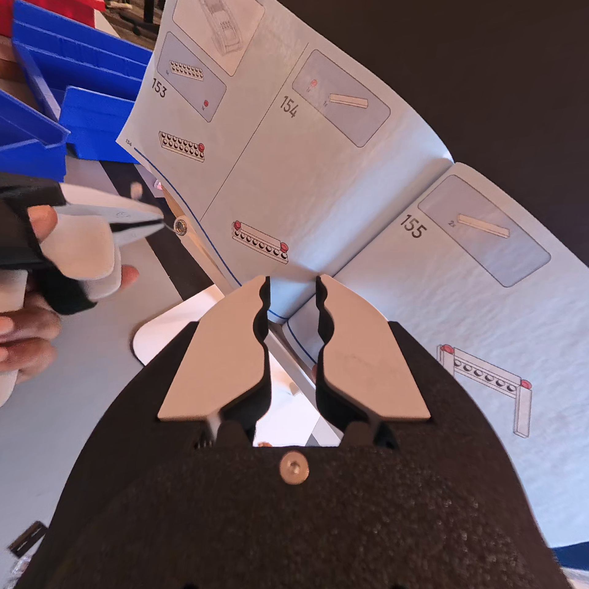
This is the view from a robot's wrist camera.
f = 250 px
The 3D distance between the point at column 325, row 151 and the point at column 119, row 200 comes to 5 inches.
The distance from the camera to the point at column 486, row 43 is 4 inches.
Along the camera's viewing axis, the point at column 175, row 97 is 6 inches out.
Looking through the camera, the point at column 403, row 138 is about 4 inches away.
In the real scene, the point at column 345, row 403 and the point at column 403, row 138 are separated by 5 inches, point to point.
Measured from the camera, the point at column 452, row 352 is 5 inches away.
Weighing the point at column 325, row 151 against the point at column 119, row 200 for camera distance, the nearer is the point at column 325, row 151.
